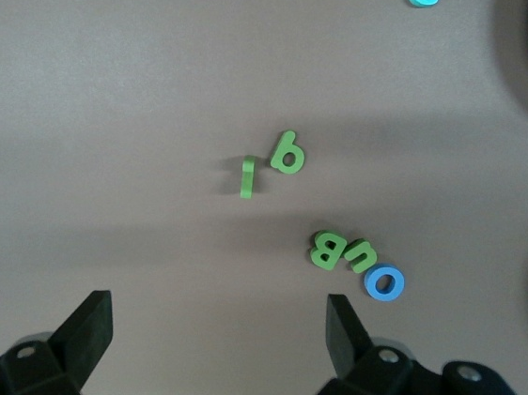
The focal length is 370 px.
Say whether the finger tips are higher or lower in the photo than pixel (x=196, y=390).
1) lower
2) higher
2
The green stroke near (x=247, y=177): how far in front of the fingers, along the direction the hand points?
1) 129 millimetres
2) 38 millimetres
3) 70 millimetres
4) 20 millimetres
1
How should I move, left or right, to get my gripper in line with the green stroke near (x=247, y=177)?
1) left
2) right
2
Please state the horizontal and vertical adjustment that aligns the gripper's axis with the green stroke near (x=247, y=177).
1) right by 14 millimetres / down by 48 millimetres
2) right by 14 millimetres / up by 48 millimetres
2
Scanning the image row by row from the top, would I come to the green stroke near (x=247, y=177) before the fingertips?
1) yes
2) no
1
